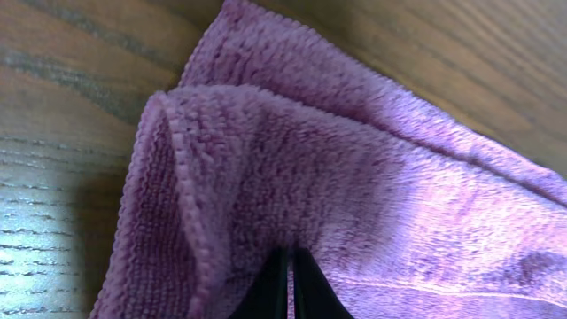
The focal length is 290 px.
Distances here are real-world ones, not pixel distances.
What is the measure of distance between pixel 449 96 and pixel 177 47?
0.398 feet

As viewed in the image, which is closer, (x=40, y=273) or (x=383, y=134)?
(x=40, y=273)

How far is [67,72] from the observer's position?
0.073 metres

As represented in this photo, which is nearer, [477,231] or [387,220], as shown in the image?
[387,220]

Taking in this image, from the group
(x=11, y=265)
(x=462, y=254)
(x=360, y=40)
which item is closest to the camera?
(x=11, y=265)

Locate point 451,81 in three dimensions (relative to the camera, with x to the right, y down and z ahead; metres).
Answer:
(0.079, -0.037, 0.135)

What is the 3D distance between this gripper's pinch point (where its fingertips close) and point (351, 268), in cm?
3.3

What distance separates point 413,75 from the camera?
0.407 feet

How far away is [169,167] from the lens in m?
0.078

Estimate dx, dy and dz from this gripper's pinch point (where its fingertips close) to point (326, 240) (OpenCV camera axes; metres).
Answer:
(0.016, -0.004, 0.010)

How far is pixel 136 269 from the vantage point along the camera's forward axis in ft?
0.255

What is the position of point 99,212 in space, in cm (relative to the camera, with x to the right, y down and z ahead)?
(-5.2, 1.5, 8.0)

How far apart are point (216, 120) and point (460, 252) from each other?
0.138 m

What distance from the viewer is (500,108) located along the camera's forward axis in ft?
0.509

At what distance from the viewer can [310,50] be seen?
97mm

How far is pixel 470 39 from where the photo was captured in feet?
0.453

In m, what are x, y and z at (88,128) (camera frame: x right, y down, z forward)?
(-0.053, -0.008, 0.076)

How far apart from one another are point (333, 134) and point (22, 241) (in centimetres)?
9.3

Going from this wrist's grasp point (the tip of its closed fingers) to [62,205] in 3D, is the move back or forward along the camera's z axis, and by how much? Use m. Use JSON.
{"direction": "back", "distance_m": 0.019}

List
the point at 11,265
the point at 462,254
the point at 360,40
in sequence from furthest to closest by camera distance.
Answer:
the point at 462,254 > the point at 360,40 > the point at 11,265

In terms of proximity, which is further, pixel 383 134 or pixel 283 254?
pixel 383 134

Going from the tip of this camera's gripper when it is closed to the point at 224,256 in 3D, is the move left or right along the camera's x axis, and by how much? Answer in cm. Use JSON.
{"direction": "left", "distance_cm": 1.8}

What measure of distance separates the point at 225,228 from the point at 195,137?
2.9 cm

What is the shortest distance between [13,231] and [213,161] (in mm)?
52

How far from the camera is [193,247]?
0.082 meters

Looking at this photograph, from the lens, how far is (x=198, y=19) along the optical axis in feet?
0.278

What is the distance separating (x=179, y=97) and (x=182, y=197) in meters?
0.028
